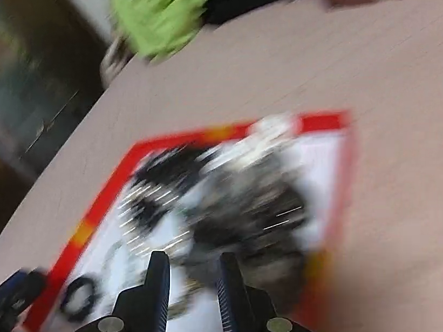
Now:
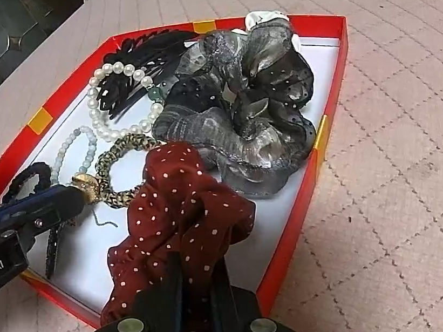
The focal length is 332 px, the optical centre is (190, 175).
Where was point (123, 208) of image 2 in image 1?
hidden
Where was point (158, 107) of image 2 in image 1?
[185, 229]
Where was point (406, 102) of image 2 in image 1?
[411, 192]
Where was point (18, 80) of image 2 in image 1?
[54, 176]
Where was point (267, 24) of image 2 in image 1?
[272, 154]
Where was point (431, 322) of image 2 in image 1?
out of view
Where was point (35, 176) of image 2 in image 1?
[84, 286]
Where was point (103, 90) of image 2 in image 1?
[135, 210]
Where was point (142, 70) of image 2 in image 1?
[168, 190]
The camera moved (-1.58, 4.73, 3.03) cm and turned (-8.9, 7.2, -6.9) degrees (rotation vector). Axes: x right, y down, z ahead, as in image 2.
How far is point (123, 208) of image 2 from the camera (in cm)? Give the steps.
In image 1: hidden, so can't triangulate
Estimated depth ≈ 21.0 cm
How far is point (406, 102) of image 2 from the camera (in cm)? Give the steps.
In image 1: (411, 192)
Lens distortion: too large to triangulate
Estimated depth ≈ 18.7 cm
